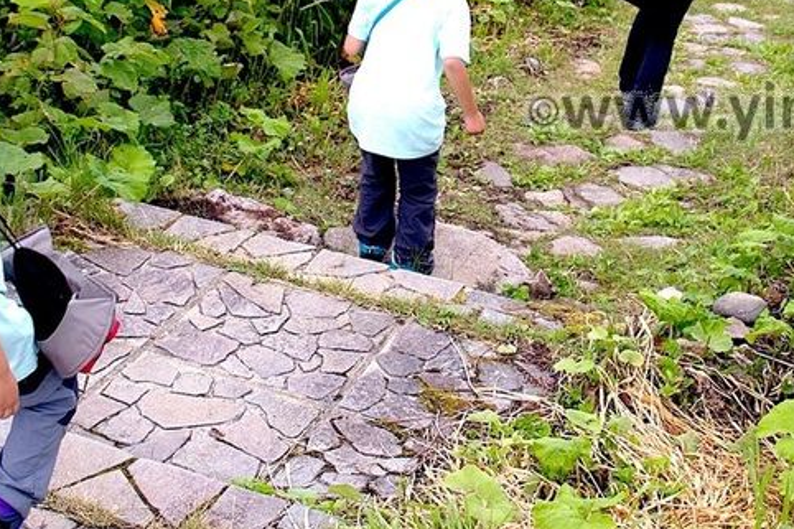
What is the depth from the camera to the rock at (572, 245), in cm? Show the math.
Opposite edges: (549, 247), (600, 247)
Actual size parallel to the image plane ≈ 22.5 cm
Size in the image = 600 - 549 = 51 px
Focal length ≈ 1360 px
Distance from the camera = focal length * actual size / size in the image = 1360 * 22.5 / 51 = 600.0 cm
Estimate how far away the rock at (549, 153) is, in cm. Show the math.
Opposite edges: (518, 155), (592, 155)
Actual size parallel to the image plane ≈ 38.5 cm
Size in the image = 592 - 518 = 74 px
Distance from the camera = focal length * actual size / size in the image = 1360 * 38.5 / 74 = 707.6 cm
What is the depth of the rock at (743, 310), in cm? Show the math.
Opposite edges: (718, 298), (763, 313)
Actual size parallel to the image plane ≈ 18.0 cm
Size in the image = sqrt((763 - 718)^2 + (313 - 298)^2) = 47 px
Distance from the camera = focal length * actual size / size in the image = 1360 * 18.0 / 47 = 520.9 cm
